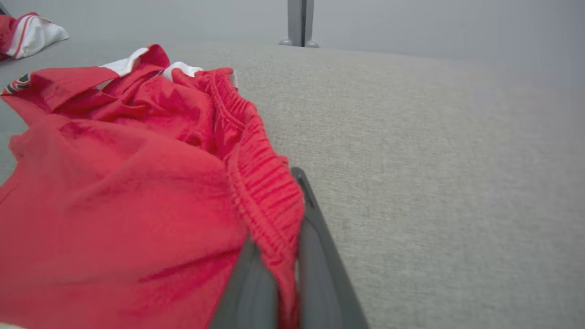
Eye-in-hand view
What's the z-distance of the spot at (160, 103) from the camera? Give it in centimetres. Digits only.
19.7
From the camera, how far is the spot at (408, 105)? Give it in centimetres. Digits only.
23.3
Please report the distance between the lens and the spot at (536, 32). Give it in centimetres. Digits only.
45.5
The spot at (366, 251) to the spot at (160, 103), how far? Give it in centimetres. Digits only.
20.5
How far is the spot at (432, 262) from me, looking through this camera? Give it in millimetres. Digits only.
140
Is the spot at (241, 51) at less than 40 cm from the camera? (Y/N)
Y
